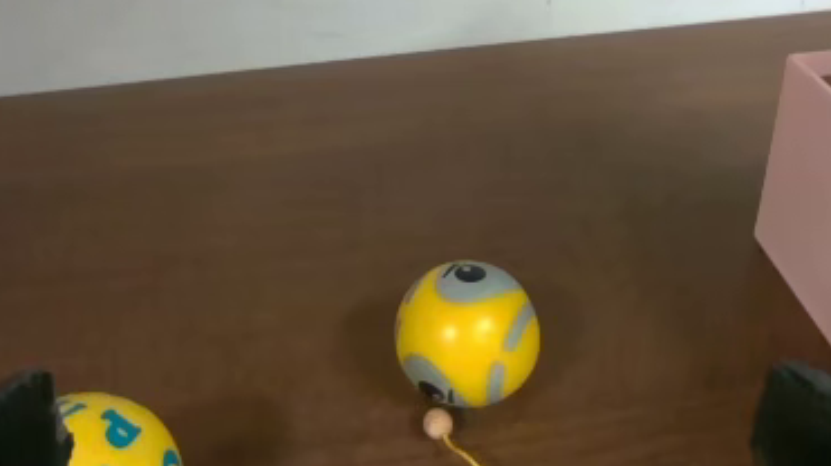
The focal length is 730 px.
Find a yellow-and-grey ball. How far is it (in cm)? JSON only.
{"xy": [467, 323], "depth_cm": 26.7}
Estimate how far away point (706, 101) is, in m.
0.503
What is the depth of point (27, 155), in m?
0.526
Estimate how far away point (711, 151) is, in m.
0.448
